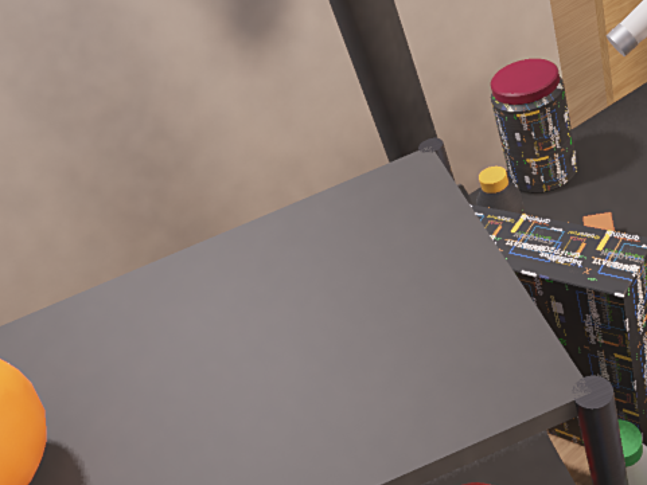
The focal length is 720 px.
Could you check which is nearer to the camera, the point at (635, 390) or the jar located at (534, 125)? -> point at (635, 390)
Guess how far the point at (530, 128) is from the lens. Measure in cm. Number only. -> 81.2
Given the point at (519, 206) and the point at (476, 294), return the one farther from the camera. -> point at (519, 206)
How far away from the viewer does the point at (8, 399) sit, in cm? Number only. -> 30.5
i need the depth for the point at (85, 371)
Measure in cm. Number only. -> 37.7
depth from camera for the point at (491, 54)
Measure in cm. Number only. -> 110.4
